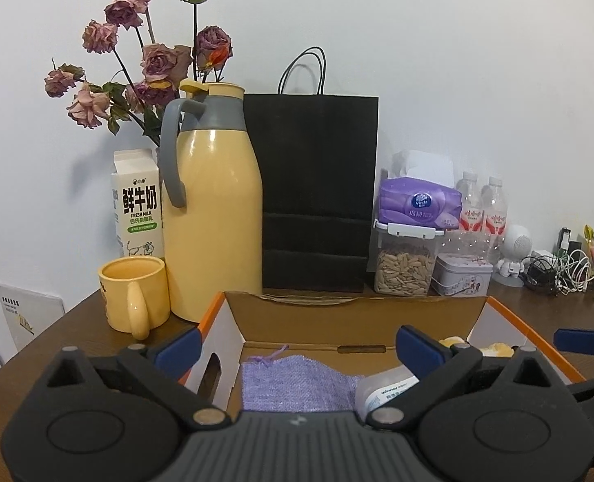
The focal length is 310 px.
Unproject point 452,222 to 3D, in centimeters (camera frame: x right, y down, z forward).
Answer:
(24.6, -3.1, 44.0)

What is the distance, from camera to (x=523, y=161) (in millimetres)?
539

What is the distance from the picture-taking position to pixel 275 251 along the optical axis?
50.8 cm

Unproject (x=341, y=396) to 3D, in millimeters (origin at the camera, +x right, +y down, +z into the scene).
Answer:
(36, 125, 222)

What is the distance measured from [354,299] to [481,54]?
611mm

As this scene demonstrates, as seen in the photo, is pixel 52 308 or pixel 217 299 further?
pixel 52 308

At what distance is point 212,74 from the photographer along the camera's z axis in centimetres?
40.0

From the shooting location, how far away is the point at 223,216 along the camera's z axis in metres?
0.36

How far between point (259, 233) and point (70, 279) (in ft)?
2.13

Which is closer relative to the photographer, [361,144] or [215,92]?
[215,92]

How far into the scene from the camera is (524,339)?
241 millimetres

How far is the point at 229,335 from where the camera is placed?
29.9cm

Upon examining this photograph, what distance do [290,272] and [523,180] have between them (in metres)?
0.57

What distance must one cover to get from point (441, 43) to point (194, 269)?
2.097ft

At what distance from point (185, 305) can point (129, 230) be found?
0.549 feet

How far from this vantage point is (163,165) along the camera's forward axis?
11.95 inches

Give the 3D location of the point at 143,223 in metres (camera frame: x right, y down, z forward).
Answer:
(-0.247, -0.030, 0.449)

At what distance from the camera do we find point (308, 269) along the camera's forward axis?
1.670 ft

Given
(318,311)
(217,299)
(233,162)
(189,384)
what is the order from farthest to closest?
(233,162) → (318,311) → (217,299) → (189,384)

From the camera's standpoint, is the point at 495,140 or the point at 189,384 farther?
the point at 495,140

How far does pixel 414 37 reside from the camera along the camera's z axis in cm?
49.4

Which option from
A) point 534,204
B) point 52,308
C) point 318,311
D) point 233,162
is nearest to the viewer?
point 318,311

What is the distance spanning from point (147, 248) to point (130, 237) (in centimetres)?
3.6
